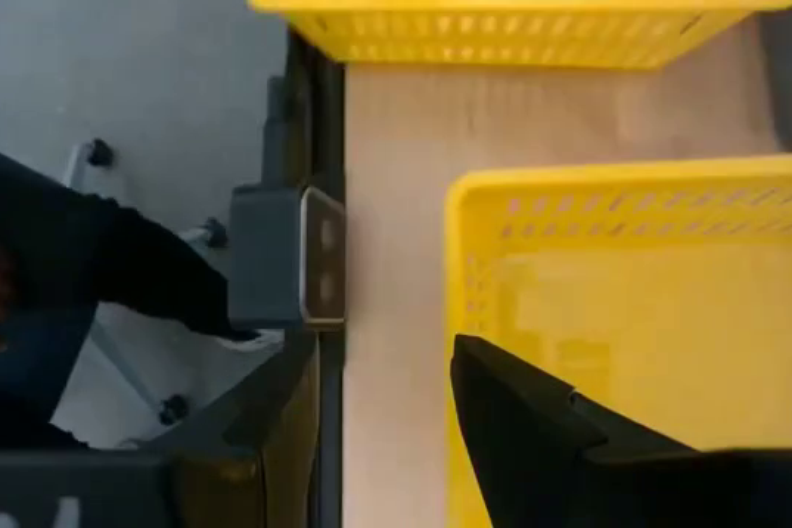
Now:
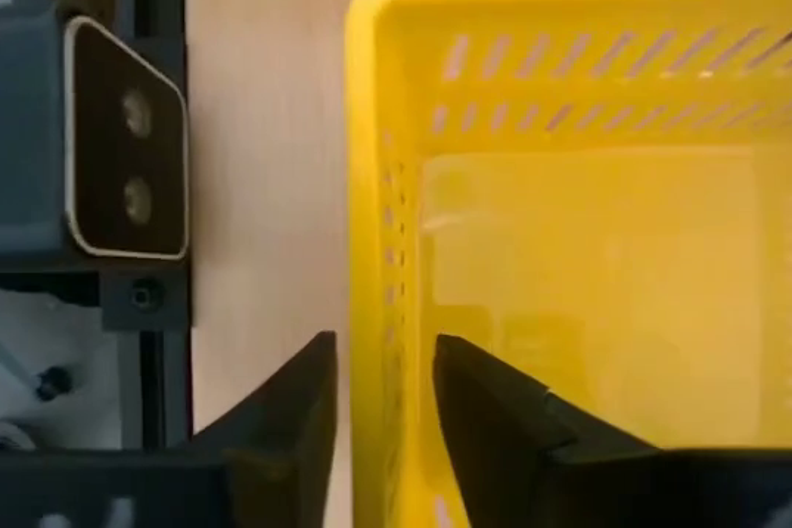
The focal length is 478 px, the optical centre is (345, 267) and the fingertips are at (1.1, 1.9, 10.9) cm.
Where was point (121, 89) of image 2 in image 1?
[320, 221]
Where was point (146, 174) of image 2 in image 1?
[331, 271]
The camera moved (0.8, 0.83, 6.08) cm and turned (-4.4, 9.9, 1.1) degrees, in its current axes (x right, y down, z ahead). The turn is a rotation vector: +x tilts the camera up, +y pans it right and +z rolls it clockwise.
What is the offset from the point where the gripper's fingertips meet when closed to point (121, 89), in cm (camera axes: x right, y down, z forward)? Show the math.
Same point in image 1: (320, 221)
Lens distortion: small
Without the rotation = (320, 221) rotated by (4.4, -9.9, -1.1) degrees = (234, 183)
Parallax in x = 234 - 121 = 113 px
Pixels from centre = 234 - 345 = -111 px
Depth = (focal length * move right - pixels from centre * move ahead) / parallax = (478 * 0.8 - (-111) * 6.08) / 113 = (382.4 - (-674.88)) / 113 = 1057.28 / 113 = 9.4 cm
Right of the camera = (x - centre x) * depth / focal length = (121 - 345) * 9.4 / 478 = -4.4 cm
Down from the camera = (y - centre y) * depth / focal length = (89 - 267) * 9.4 / 478 = -3.5 cm
Offset = (right, down, depth) - fingertips = (-4.4, -3.5, 9.4) - (1.1, 1.9, 10.9) = (-5.5, -5.4, -1.5) cm
Between the fingers? no
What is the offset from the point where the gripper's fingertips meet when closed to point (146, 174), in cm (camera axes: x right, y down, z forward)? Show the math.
Same point in image 1: (331, 271)
Lens distortion: small
Without the rotation = (331, 271) rotated by (4.4, -9.9, -1.1) degrees = (247, 235)
Parallax in x = 247 - 146 = 101 px
Pixels from centre = 247 - 345 = -98 px
Depth = (focal length * move right - pixels from centre * move ahead) / parallax = (478 * 0.8 - (-98) * 6.08) / 101 = (382.4 - (-595.84)) / 101 = 978.24 / 101 = 9.7 cm
Right of the camera = (x - centre x) * depth / focal length = (146 - 345) * 9.7 / 478 = -4.0 cm
Down from the camera = (y - centre y) * depth / focal length = (174 - 267) * 9.7 / 478 = -1.9 cm
Offset = (right, down, depth) - fingertips = (-4.0, -1.9, 9.7) - (1.1, 1.9, 10.9) = (-5.1, -3.8, -1.2) cm
Between the fingers? no
